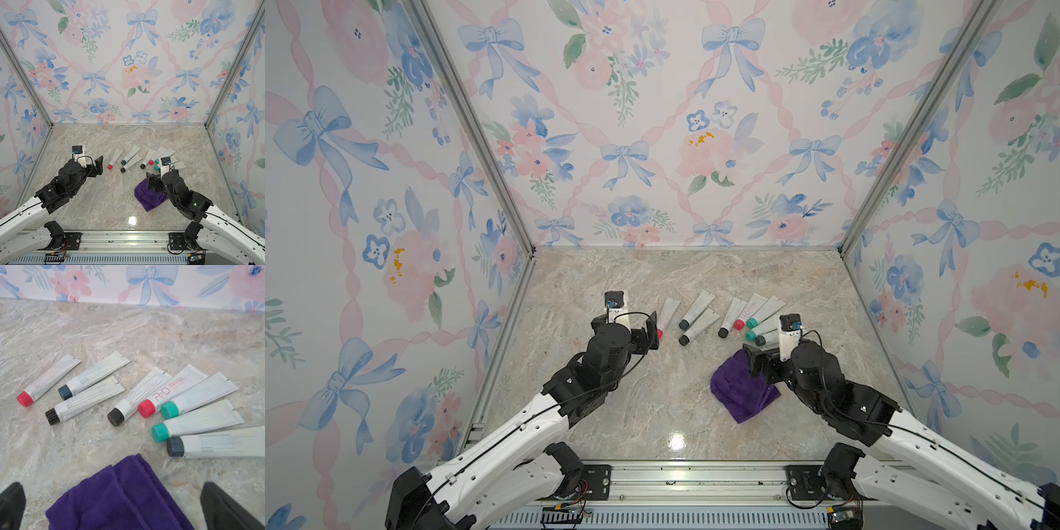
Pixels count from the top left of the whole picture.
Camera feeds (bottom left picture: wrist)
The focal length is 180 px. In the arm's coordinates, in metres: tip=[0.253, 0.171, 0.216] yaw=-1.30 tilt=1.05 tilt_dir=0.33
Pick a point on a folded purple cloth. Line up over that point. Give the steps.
Folded purple cloth: pixel (120, 506)
Going straight down, the gripper lands at: (133, 507)
Offset right in the image ≈ -0.019 m
Offset up in the image ≈ 0.001 m
Image right, in the arm's axes = (cos(yaw), sin(yaw)) = (cos(-1.30), sin(-1.30)) = (0.267, -0.964)
Image up, in the arm's axes = (-sin(yaw), cos(yaw)) = (0.964, 0.267)
Move = offset right * image right + offset up * image up = -0.019 * (0.267, -0.964) + 0.001 * (0.964, 0.267) = (-0.004, 0.019) m
Target = tip + move = (0.253, 0.171) + (-0.004, 0.019) = (0.249, 0.190) m
Distance to move = sqrt((-0.004)^2 + 0.019^2) = 0.019 m
Lined up before moving (within 0.02 m)? 0.019 < 0.02, so yes
